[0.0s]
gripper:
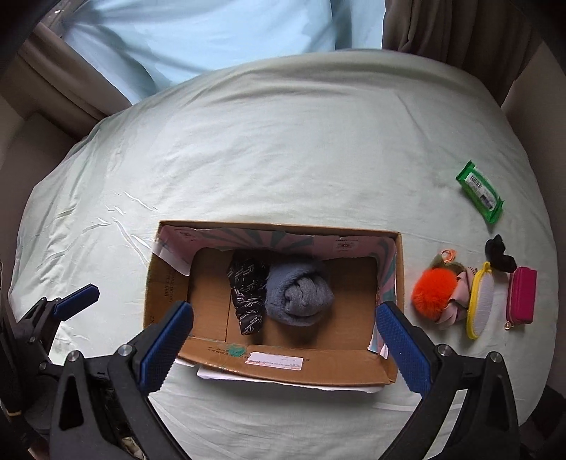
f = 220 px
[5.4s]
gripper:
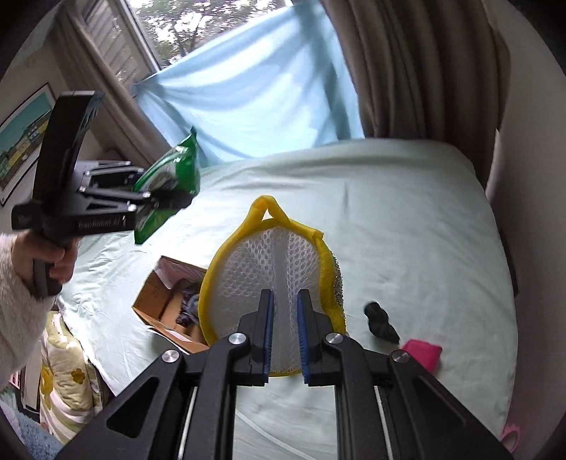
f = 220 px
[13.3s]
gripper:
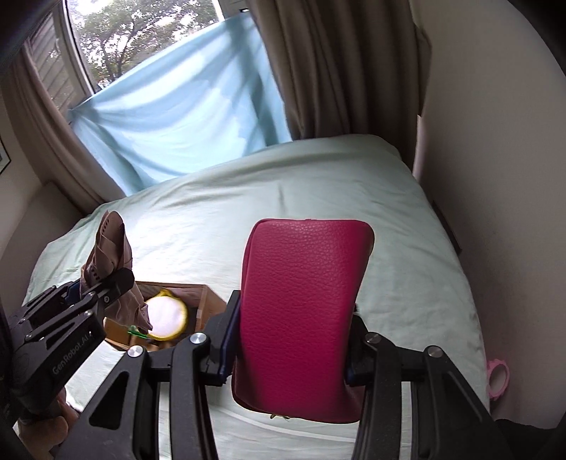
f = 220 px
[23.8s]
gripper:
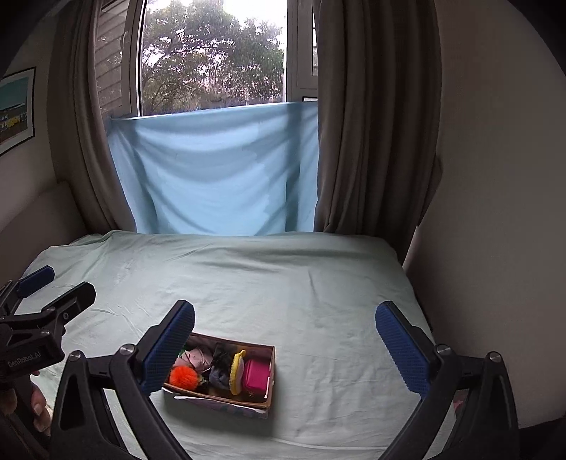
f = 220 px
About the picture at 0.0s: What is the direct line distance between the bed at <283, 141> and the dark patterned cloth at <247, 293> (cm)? about 27.5 centimeters
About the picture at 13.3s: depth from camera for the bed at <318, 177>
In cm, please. about 61.8 centimeters
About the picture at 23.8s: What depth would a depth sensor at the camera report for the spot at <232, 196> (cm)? about 110.1 centimeters
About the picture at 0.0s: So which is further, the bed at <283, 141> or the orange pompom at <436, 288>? the bed
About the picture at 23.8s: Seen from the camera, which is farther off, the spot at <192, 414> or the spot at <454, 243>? the spot at <454, 243>
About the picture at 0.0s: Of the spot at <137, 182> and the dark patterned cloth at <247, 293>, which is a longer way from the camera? the spot at <137, 182>
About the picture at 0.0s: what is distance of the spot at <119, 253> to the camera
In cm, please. about 38.2 centimeters
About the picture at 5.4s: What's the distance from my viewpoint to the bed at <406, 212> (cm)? about 43.9 centimeters
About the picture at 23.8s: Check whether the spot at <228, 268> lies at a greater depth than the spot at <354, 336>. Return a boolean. true
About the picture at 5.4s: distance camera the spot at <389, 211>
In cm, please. about 46.1 centimeters
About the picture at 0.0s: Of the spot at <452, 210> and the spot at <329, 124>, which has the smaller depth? the spot at <452, 210>
